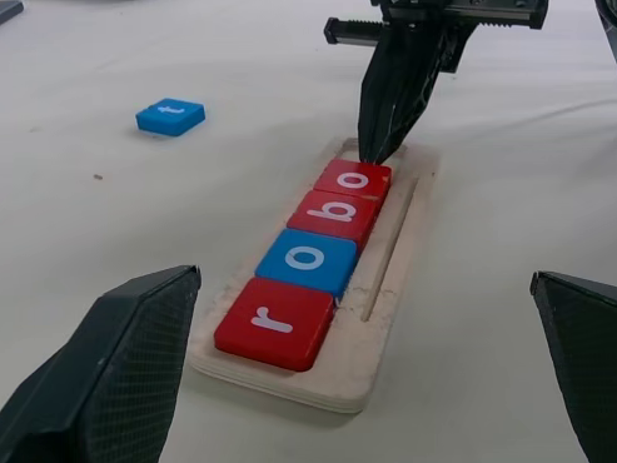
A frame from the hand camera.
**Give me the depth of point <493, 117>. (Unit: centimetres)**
33.3cm, roughly.

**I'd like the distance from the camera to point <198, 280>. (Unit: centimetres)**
11.0cm from the camera.

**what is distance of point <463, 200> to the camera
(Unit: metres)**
Close to 0.249m.

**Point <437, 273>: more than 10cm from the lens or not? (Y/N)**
Y

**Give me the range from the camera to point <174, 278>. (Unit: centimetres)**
Close to 9.1cm.

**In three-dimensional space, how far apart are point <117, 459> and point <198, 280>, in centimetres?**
roughly 4.9cm

